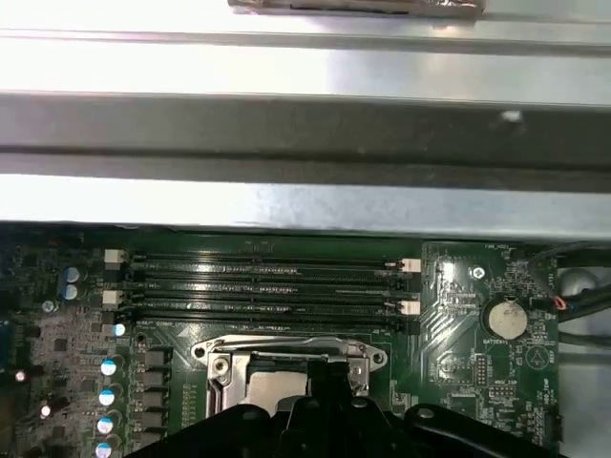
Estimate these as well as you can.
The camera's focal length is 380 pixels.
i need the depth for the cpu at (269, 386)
Approximately 7.5 inches.
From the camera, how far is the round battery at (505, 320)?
Approximately 7.6 inches.
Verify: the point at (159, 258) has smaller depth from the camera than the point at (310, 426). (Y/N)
N.
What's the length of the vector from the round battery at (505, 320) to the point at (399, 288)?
Approximately 2.3 inches.
